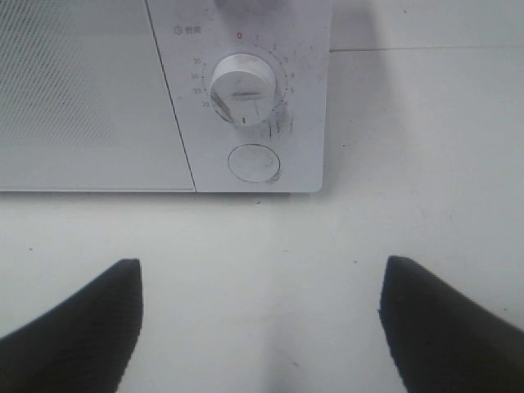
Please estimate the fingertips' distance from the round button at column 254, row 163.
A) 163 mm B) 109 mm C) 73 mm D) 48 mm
A
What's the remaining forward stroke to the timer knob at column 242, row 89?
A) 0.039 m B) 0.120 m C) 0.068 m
B
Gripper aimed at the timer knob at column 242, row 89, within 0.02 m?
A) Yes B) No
B
